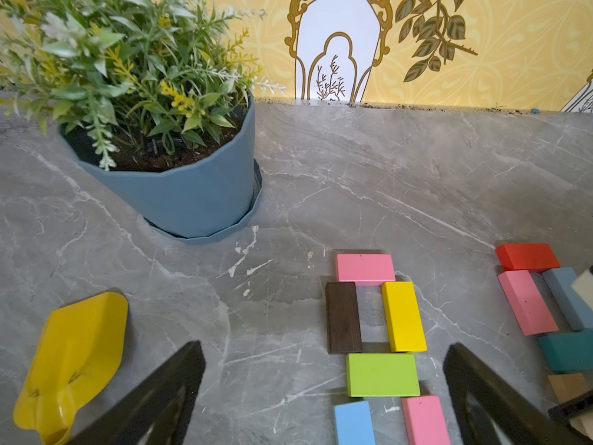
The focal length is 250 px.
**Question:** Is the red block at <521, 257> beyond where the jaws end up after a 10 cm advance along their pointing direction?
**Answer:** Yes.

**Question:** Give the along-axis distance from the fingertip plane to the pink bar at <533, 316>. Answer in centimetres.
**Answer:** 12.0 cm in the pointing direction.

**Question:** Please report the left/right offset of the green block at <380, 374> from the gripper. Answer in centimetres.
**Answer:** For the green block at <380, 374>: 5.2 cm right.

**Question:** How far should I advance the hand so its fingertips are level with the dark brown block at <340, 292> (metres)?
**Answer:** About 0.124 m along the axis.

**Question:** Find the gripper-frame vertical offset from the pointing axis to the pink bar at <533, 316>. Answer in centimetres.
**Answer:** The gripper's vertical error to the pink bar at <533, 316>, expressed in its own frame, is 11.4 cm down.

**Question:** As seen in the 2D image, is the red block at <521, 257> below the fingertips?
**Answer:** No.

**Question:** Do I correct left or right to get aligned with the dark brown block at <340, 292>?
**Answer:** I'd say right.

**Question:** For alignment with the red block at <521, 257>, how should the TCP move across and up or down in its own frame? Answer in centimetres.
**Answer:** The in-plane displacement from the gripper axis to the red block at <521, 257> amounts to 23.3 cm right and 8.2 cm down.

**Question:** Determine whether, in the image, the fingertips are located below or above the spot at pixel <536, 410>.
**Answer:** In the image, the fingertips are above the spot at pixel <536, 410>.

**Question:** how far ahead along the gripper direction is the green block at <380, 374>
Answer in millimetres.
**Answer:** About 69 mm along the axis.

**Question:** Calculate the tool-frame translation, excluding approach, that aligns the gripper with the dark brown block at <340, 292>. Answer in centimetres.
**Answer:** It's 2.1 cm right and 8.7 cm down in the gripper's frame.

